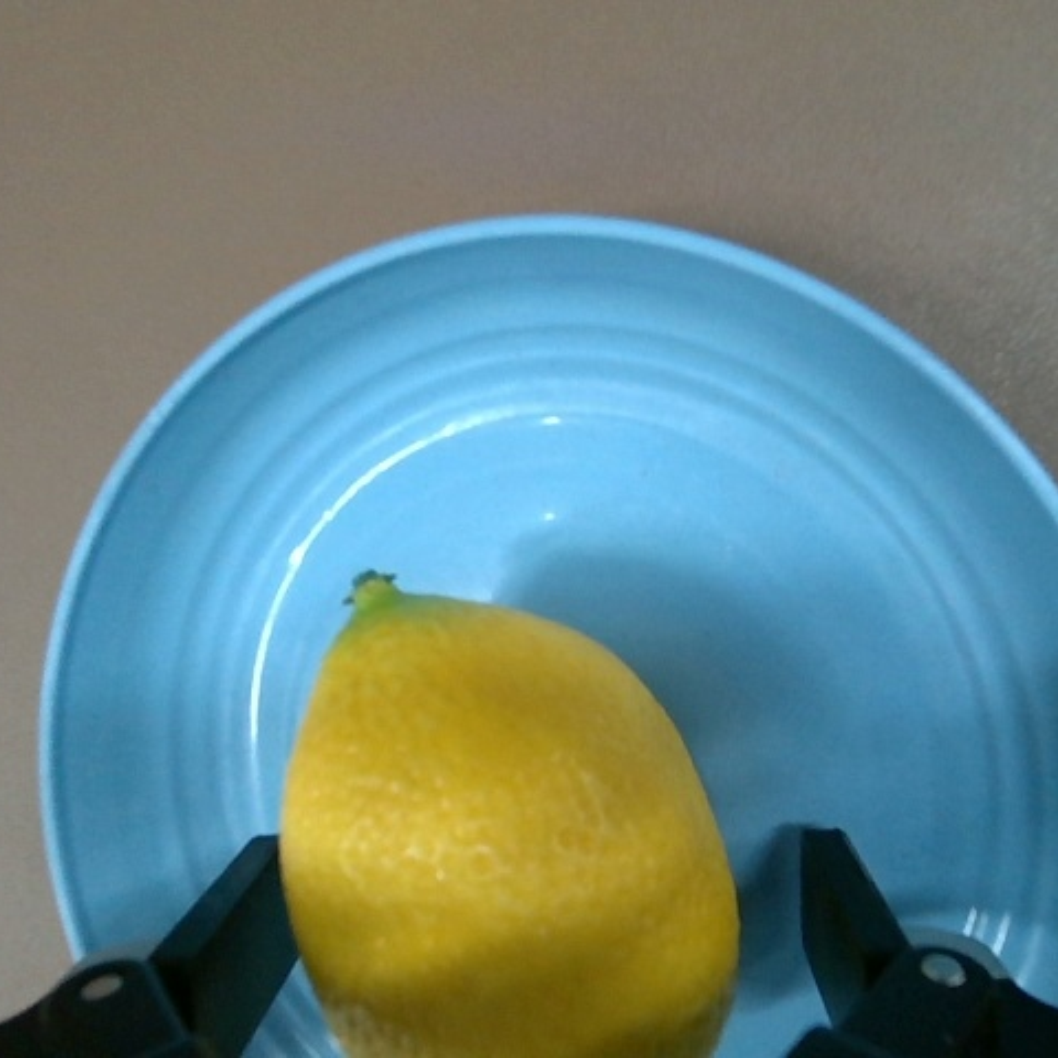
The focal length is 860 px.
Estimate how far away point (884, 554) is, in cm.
13.9
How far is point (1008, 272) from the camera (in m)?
0.14
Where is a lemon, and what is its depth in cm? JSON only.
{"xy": [505, 838], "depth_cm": 10.5}
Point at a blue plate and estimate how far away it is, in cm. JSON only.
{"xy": [825, 554], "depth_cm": 14.2}
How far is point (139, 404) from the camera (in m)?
0.18
